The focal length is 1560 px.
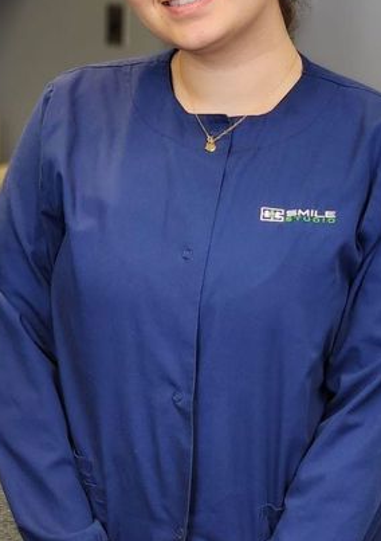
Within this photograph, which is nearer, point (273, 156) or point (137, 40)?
point (273, 156)

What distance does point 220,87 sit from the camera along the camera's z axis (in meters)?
1.56

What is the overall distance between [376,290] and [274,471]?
20 centimetres

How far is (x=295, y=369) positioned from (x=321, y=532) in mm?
155

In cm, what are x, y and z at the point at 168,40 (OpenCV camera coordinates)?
(-2, -23, 153)

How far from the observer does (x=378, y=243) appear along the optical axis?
1.51m

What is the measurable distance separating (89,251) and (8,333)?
0.45 ft

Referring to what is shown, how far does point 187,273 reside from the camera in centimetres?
149

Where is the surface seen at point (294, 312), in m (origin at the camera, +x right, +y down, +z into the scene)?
(0.10, 0.04, 1.48)

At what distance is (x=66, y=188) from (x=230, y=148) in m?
0.17

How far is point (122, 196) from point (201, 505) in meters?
0.31

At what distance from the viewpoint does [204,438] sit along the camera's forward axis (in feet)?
4.99

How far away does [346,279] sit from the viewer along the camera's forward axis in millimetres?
1510

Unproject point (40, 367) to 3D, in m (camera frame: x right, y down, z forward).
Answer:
(-0.15, 0.10, 1.58)

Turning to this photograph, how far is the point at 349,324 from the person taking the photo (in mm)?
1515

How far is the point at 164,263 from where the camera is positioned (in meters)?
1.50

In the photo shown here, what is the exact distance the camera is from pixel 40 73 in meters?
4.59

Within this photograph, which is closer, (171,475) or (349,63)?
(171,475)

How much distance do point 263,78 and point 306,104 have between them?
0.05 m

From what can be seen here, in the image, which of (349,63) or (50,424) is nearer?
(50,424)

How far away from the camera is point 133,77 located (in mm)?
1636
